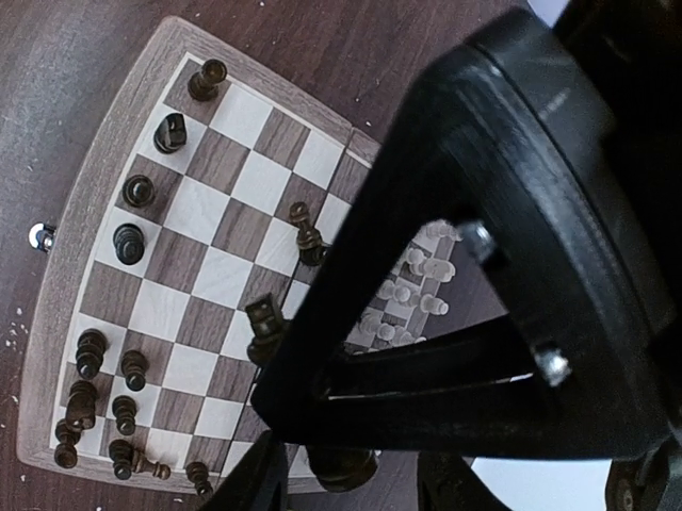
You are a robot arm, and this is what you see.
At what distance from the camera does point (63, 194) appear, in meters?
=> 0.162 meters
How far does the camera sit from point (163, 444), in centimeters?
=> 19.1 centimeters
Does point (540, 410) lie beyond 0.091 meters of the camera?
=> no
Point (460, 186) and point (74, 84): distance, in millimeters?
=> 225 millimeters
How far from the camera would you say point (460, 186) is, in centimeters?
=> 3.9 centimeters
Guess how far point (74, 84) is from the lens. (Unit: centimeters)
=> 15.4 centimeters
